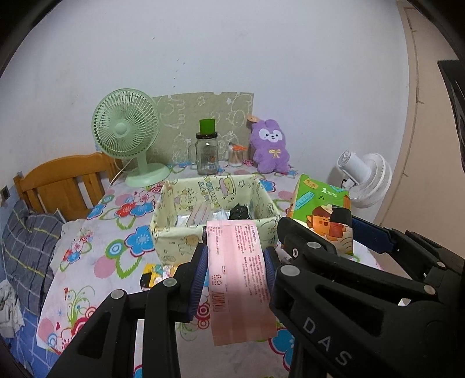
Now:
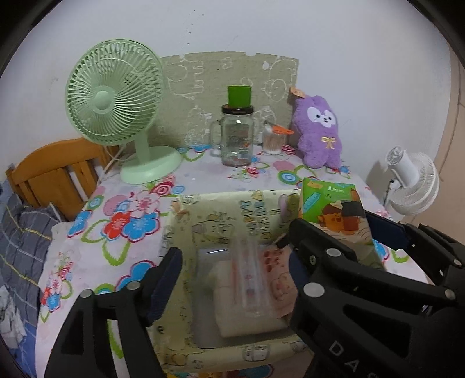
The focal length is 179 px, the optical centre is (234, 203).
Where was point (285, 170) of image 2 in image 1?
hidden
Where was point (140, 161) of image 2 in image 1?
[140, 172]
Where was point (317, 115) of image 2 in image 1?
[266, 134]
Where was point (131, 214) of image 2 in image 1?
[135, 204]
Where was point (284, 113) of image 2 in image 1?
[245, 135]
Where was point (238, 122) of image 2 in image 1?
[207, 144]
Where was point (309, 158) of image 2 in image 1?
[260, 166]
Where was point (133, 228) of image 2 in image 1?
[137, 210]
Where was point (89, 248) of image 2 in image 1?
[106, 223]
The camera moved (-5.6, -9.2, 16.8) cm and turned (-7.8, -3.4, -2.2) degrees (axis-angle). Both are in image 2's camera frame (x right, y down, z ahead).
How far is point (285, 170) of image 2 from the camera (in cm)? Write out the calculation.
Match in image 1: hidden, so can't triangulate
Depth ≈ 41.3 cm
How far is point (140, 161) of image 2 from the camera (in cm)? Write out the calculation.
Match in image 1: (140, 172)
Lens distortion: too large to triangulate
Depth ≈ 39.8 cm
